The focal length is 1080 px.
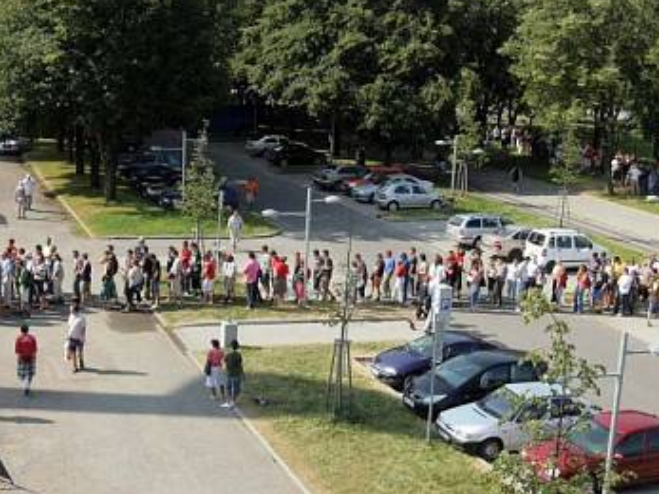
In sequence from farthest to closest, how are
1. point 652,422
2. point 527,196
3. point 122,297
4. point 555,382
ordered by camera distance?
point 527,196
point 122,297
point 652,422
point 555,382

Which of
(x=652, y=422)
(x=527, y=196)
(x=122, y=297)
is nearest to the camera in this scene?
(x=652, y=422)

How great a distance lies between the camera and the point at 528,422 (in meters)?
14.3

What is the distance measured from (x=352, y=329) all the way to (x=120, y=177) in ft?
70.7

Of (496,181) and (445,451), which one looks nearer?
(445,451)

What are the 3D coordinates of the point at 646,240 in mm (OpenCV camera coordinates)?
(11839, -256, 40920)

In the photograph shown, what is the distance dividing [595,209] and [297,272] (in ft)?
74.5

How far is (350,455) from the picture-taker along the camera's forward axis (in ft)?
61.6

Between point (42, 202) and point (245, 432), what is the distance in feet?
80.3

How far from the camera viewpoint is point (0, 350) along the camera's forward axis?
22.9 meters

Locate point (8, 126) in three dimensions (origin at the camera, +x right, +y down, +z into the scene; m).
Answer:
(-12.43, -4.67, 41.35)

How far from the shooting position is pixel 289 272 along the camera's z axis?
30624 mm

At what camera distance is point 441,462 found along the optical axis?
18.7 m

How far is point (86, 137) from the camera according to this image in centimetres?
4540

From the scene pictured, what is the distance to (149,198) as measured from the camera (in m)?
42.3

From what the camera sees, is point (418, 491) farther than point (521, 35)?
No

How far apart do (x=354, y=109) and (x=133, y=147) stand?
35.0ft

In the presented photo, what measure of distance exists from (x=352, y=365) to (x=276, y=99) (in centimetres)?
3307

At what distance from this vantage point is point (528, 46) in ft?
169

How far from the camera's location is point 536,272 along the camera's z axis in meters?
31.1

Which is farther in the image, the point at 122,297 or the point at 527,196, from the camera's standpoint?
the point at 527,196

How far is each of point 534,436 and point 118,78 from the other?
92.6ft

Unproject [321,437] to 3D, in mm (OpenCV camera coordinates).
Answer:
(-142, 3409, 19406)
